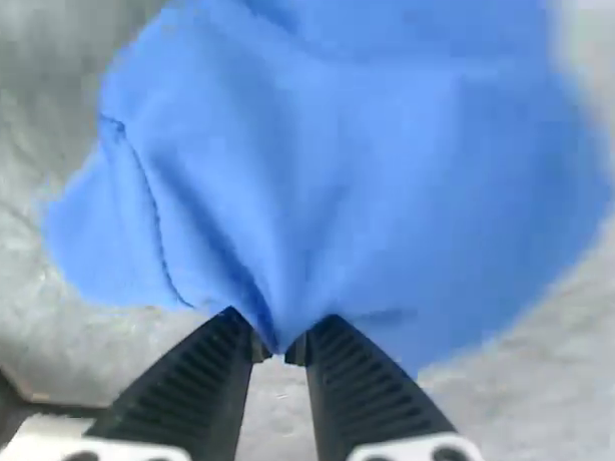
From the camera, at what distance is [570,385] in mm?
259

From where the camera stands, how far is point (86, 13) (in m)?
0.175

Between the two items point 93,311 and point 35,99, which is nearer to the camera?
point 35,99

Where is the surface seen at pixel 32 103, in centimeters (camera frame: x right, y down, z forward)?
(-11.5, -5.3, 19.1)

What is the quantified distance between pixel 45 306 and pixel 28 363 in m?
0.041

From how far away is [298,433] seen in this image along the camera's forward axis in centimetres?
27.0

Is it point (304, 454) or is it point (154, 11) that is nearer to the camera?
point (154, 11)

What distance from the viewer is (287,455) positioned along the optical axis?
277 millimetres

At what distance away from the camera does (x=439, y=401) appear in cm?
26.3

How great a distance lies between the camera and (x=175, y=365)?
97 mm

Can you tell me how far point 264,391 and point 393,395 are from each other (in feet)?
0.591

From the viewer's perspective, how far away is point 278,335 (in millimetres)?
131

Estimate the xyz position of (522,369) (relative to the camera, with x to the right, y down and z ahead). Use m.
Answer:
(0.122, 0.078, 0.254)

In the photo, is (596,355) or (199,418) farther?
(596,355)

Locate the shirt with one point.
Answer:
(326,163)

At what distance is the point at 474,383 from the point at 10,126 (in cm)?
26.6

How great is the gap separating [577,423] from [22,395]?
1.068 feet

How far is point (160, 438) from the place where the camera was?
0.080 metres
